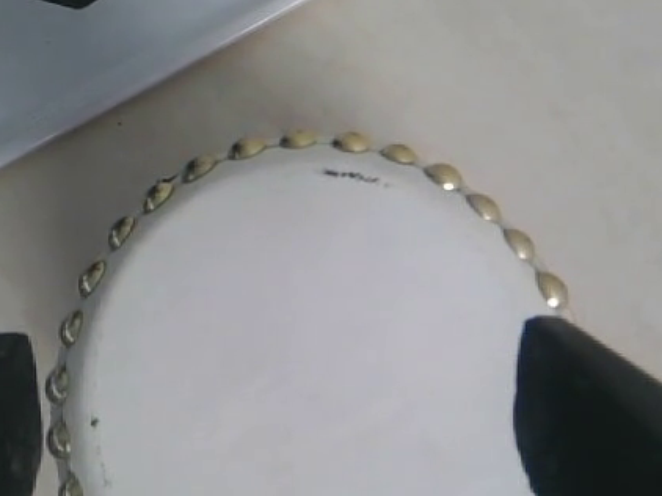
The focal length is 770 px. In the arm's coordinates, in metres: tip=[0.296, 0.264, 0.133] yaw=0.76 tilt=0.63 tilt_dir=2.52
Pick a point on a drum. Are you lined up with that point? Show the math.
Drum: pixel (283, 379)
Going straight down, the gripper lands at: (297, 381)
Error right in the image: about -0.003 m
Error up in the image: about 0.000 m
Image right, in the arm's axes = (cos(yaw), sin(yaw)) = (cos(0.76), sin(0.76)) = (0.725, 0.689)
Image up, in the arm's axes = (-sin(yaw), cos(yaw)) = (-0.689, 0.725)
Move = error right * image right + error up * image up = -0.003 * (0.725, 0.689) + 0.000 * (-0.689, 0.725) = (-0.002, -0.002) m
New position = tip + move = (0.296, 0.264) + (-0.002, -0.002) = (0.294, 0.262) m
Length of the move = sqrt((-0.002)^2 + (-0.002)^2) = 0.003 m
Lined up (within 0.02 m)? 0.003 < 0.02, so yes
